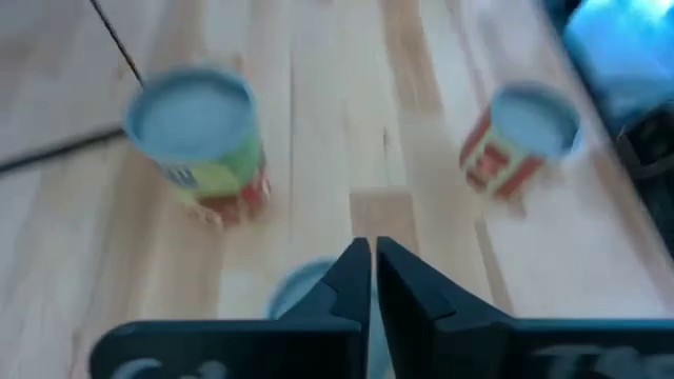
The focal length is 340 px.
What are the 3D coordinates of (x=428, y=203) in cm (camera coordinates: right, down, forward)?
(6.6, 0.8, 25.5)

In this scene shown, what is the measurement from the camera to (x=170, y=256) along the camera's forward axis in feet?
0.728

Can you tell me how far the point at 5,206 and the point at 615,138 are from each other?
478 millimetres

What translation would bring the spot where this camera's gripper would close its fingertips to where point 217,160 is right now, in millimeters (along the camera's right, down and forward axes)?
(-68, -35, 53)

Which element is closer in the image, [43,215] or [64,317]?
[64,317]

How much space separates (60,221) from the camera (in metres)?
0.227

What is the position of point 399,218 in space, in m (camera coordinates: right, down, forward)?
(0.043, 0.018, 0.248)

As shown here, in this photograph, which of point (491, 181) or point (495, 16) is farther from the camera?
point (495, 16)

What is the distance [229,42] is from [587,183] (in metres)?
0.338

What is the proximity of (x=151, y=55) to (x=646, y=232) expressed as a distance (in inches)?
17.17

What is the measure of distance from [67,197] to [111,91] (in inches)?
3.98

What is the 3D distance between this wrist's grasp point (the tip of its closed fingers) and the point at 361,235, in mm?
130

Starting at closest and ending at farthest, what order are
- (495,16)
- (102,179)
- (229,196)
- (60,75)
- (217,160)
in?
1. (217,160)
2. (229,196)
3. (102,179)
4. (60,75)
5. (495,16)

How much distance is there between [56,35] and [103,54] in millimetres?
52

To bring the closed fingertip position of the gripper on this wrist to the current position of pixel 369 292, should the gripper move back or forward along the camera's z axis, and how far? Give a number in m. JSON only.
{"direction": "back", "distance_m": 0.039}

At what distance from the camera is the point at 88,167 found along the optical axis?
9.76 inches

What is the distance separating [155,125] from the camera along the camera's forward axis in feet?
0.571

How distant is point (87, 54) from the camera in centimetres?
30.2

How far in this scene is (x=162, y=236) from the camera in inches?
8.97

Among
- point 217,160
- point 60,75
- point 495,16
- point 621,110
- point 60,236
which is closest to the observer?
point 217,160

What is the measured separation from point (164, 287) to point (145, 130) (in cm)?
10.1

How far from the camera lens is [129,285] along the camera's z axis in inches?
8.30

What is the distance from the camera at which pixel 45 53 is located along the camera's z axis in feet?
0.979

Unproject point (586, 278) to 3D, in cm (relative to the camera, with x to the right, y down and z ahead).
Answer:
(17.1, 5.9, 23.6)

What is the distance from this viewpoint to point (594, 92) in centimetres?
32.8

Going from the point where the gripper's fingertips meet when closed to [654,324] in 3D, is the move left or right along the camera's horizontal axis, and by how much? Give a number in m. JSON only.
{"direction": "right", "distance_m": 0.023}

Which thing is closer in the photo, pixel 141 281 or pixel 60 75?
pixel 141 281
